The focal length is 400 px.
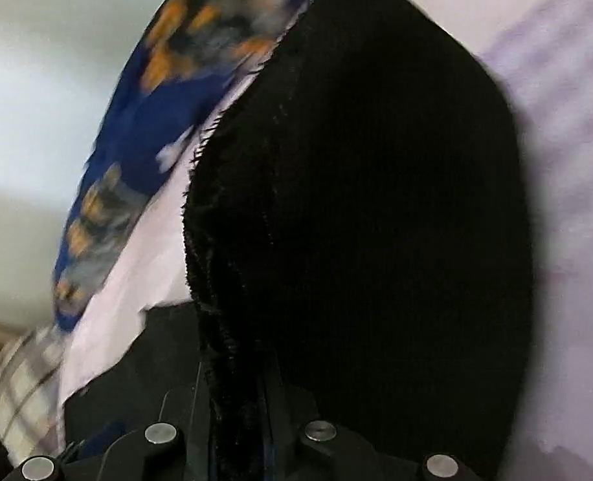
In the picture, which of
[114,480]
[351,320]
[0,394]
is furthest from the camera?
[0,394]

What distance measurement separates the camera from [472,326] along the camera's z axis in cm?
14.0

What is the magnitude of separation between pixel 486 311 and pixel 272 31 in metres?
0.38

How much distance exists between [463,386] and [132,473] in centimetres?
12.0

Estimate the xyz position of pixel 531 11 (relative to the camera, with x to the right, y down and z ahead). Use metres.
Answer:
(0.142, -0.130, 0.175)

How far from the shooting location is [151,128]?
470 mm

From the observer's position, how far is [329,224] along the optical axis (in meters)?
0.13

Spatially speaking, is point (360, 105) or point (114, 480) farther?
point (360, 105)

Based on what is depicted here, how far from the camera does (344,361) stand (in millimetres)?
124

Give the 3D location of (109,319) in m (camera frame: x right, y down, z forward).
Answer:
(-0.303, 0.130, 0.593)

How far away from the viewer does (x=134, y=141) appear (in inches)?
19.03

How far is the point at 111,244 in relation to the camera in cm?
62.6

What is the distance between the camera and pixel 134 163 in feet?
1.66

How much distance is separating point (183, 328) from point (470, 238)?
0.29 metres

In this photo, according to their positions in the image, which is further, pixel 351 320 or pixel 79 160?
pixel 79 160

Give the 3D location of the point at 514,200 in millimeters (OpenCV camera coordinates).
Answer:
(98, -18, 160)

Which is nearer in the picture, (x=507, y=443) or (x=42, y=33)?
(x=507, y=443)

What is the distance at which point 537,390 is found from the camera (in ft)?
0.44

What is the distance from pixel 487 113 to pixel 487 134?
1.3 centimetres

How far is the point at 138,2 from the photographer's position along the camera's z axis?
458mm

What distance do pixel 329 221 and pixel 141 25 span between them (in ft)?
1.72

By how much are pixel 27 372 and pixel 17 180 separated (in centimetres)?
52.3

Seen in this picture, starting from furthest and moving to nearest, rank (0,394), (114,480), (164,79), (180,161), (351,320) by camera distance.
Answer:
(0,394)
(180,161)
(164,79)
(351,320)
(114,480)
